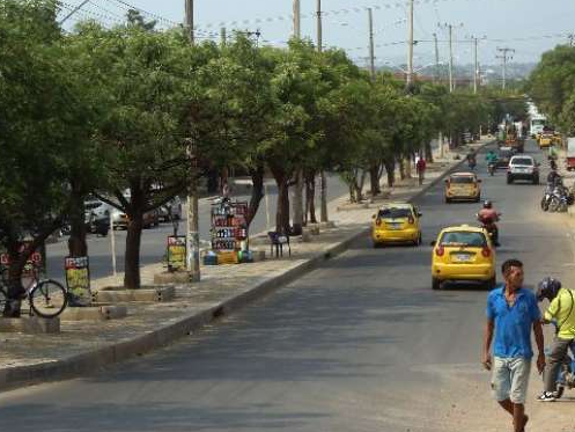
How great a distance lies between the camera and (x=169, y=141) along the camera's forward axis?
2747 cm

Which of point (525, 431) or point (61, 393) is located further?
point (61, 393)

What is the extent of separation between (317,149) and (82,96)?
1019 inches

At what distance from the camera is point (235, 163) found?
30489mm

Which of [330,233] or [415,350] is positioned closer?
[415,350]

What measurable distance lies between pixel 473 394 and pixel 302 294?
1543cm

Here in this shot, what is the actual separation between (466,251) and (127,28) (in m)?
9.24

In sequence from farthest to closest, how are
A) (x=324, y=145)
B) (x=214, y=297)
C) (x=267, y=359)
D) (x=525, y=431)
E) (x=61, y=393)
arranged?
1. (x=324, y=145)
2. (x=214, y=297)
3. (x=267, y=359)
4. (x=61, y=393)
5. (x=525, y=431)

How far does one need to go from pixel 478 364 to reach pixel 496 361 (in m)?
6.84

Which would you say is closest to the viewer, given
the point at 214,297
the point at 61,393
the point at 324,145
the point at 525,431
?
the point at 525,431

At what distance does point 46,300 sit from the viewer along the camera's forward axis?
23.4m

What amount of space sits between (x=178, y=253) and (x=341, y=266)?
7.38 metres

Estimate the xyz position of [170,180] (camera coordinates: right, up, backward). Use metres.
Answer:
(-2.55, 0.78, -29.96)

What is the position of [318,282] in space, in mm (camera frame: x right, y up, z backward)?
(803, -1697, -35355)

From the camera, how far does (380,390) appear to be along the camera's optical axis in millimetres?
16732

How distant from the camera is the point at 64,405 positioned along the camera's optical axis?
15.7m

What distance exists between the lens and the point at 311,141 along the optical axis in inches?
1659

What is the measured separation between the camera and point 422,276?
35.8 m

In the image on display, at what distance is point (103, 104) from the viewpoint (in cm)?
2226

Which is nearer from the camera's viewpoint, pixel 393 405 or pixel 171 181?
pixel 393 405

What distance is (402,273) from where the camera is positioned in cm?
3663

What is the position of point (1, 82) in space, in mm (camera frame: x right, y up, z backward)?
(-3878, 1805, -18597)

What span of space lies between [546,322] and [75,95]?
27.9 ft
